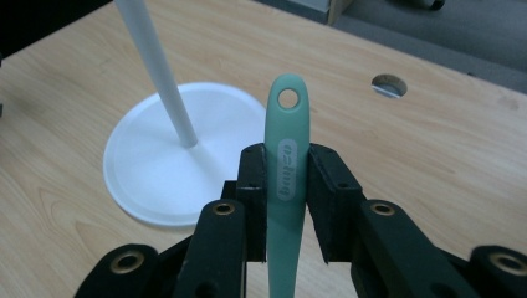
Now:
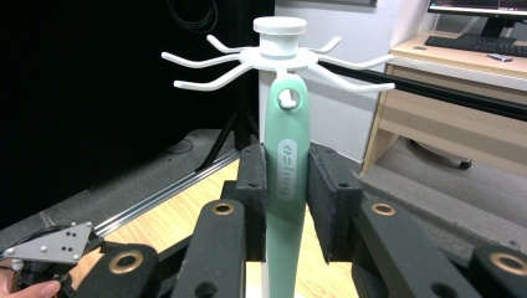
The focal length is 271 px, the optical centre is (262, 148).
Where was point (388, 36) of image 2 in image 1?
out of view
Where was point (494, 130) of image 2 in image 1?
out of view
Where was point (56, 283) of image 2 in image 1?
out of view
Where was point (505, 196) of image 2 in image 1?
[471, 33]
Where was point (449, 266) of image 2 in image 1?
on the gripper
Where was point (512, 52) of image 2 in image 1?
out of view
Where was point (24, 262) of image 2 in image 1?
out of view
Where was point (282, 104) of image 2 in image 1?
moved
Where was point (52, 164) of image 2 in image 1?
out of view
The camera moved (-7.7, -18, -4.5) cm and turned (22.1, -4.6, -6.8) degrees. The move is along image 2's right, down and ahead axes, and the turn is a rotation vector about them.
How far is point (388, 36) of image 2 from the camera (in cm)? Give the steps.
Same point in image 1: out of view, so can't triangulate
Estimated depth ≈ 122.6 cm
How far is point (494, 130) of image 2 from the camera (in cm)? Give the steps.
Same point in image 1: out of view, so can't triangulate
Estimated depth ≈ 113.3 cm
